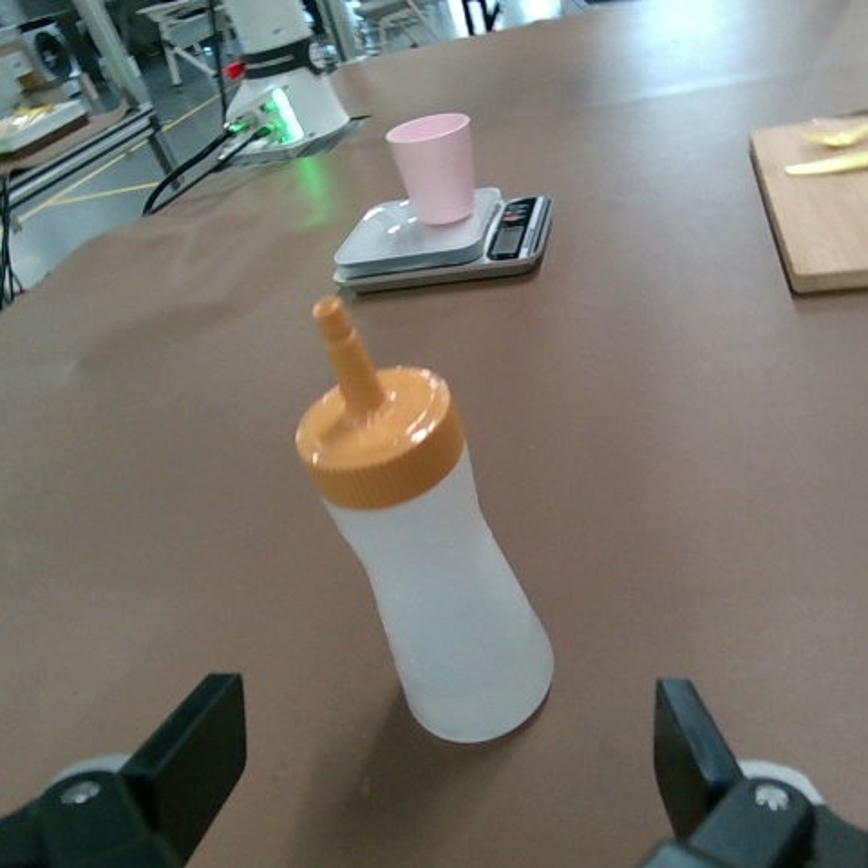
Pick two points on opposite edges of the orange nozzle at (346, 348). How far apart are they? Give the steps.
Real size ≈ 3.7 cm
Opposite edges: (328, 296), (368, 410)
Size in the image = √((368 − 328)² + (410 − 296)²) = 121 px
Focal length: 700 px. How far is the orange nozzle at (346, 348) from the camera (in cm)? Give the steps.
Depth = focal length × real size / size in the image = 700 × 3.7 / 121 = 21.4 cm
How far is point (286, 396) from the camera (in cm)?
55.8
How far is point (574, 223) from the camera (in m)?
0.698
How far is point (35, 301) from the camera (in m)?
0.857
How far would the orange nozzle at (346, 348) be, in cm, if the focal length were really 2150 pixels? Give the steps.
Depth = focal length × real size / size in the image = 2150 × 3.7 / 121 = 65.7 cm
